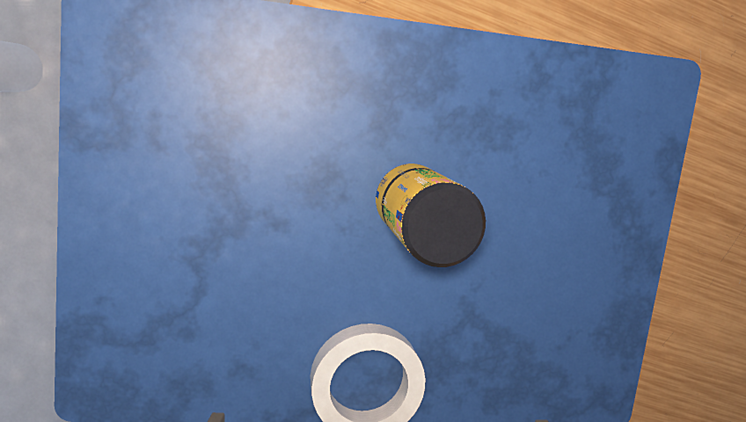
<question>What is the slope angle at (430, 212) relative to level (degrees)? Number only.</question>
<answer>0</answer>
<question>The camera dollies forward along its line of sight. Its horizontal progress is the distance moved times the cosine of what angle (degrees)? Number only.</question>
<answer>75</answer>
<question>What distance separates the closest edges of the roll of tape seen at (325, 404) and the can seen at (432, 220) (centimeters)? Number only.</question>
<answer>10</answer>
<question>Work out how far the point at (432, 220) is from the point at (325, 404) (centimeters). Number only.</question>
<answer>23</answer>
